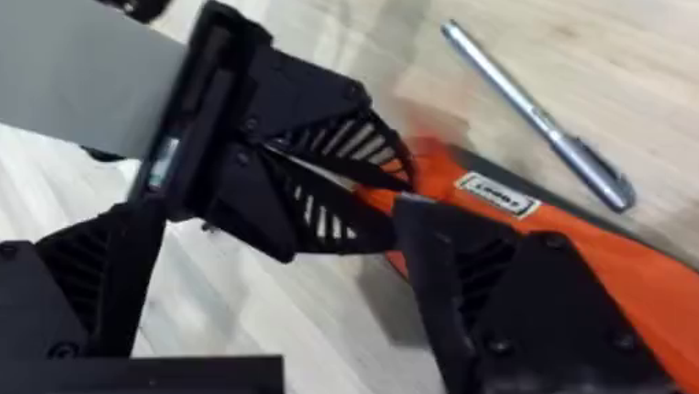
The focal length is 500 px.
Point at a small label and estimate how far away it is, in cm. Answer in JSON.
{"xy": [511, 201], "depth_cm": 24.1}
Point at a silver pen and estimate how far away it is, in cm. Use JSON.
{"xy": [606, 180], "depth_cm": 24.8}
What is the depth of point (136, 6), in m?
0.24
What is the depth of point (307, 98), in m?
0.22
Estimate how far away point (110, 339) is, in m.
0.12
